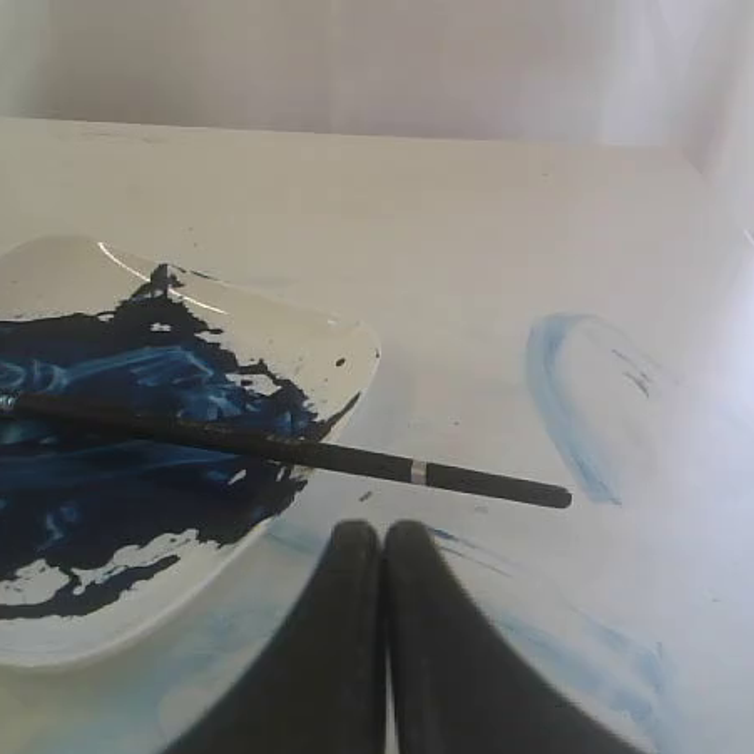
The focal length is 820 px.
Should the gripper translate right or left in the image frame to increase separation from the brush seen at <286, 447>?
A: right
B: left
A
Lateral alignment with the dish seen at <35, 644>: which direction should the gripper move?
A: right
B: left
B
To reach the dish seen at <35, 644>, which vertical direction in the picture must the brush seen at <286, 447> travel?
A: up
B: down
B
